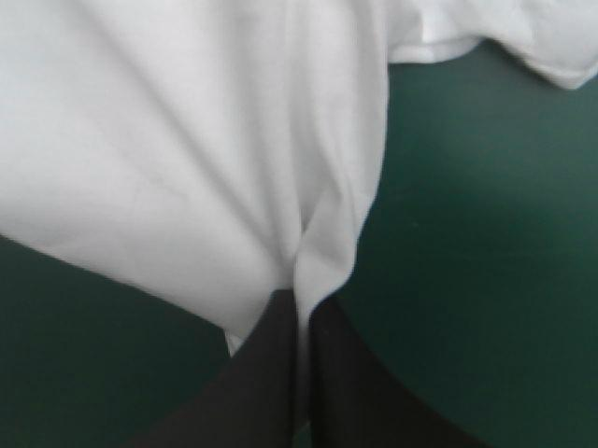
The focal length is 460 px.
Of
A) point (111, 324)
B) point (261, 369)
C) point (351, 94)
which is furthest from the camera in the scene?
point (111, 324)

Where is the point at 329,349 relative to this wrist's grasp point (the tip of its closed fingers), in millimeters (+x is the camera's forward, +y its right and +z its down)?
(-34, 5, -4)

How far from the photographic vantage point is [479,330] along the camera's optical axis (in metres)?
0.134

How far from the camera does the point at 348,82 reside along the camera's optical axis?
11.1 centimetres

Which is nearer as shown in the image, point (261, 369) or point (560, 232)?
point (261, 369)

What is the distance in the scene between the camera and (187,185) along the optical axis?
12.5cm

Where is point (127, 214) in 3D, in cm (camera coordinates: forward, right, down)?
(12.8, -4.7, 0.3)

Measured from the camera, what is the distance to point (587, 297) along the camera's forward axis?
0.126 m

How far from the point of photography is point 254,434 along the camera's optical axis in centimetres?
6.1

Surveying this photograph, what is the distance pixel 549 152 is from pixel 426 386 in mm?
78

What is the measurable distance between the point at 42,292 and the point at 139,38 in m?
0.092

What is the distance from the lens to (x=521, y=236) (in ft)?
0.406

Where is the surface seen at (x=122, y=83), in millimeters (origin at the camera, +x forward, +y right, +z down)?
(122, -46, -31)

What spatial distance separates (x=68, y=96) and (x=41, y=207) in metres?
0.032

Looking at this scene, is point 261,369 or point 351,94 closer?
point 261,369

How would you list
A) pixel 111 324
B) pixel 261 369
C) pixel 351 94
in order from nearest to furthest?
1. pixel 261 369
2. pixel 351 94
3. pixel 111 324

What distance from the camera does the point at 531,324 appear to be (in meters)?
0.131

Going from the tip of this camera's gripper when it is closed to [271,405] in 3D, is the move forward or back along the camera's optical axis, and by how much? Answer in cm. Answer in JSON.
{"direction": "back", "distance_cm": 5.2}

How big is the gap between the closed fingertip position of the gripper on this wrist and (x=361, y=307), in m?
0.023

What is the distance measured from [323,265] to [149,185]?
0.053 metres

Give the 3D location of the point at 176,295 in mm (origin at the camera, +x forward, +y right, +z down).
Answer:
(134, -35, 27)

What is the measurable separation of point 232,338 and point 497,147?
0.094 m

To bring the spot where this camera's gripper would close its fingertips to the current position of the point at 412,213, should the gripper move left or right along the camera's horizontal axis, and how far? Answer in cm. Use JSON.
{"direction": "right", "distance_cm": 3.0}

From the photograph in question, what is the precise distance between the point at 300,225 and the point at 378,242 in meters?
0.025

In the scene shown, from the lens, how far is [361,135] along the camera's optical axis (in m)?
0.115

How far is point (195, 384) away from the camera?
157 mm

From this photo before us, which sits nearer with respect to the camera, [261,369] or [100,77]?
[261,369]
